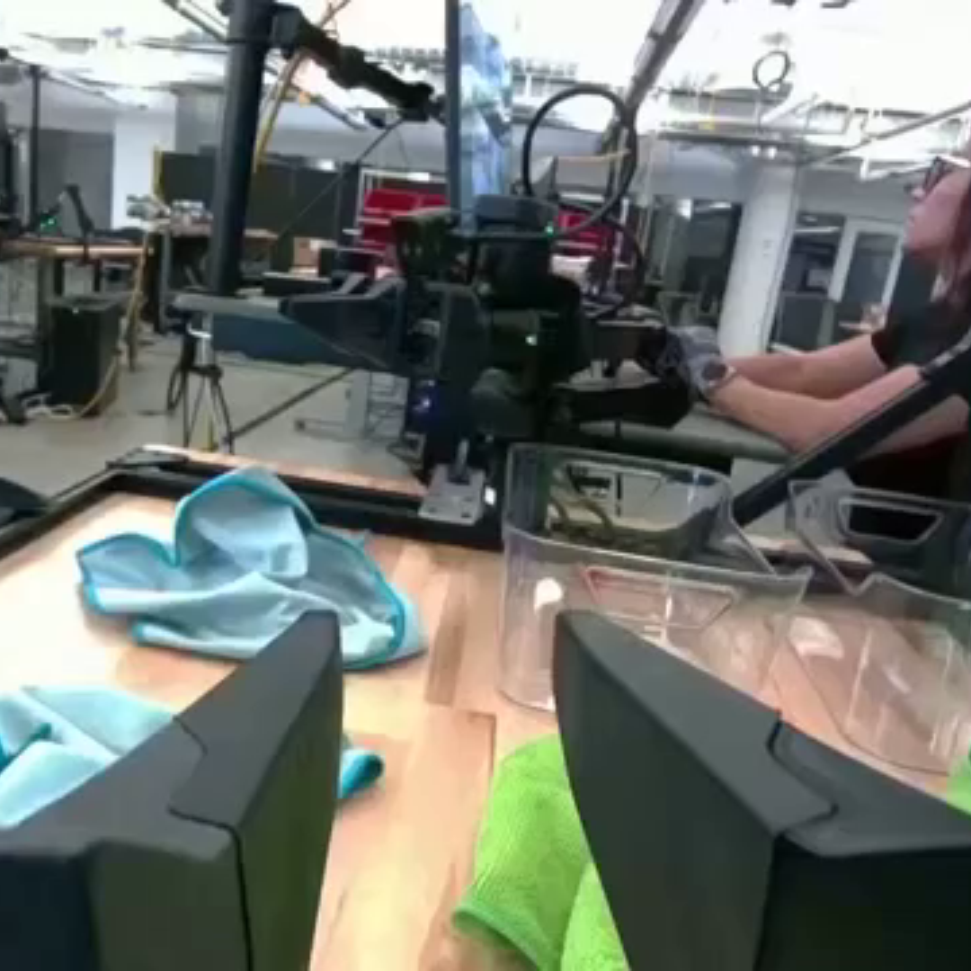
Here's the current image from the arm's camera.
fingers-to-green towel located at (535, 907) vertical offset, tool frame: down by 18.8 centimetres
gripper advance needed to reach the green towel located at (535, 907): 14.4 centimetres
the green towel located at (535, 907) offset from gripper (L/R): right by 4.7 centimetres
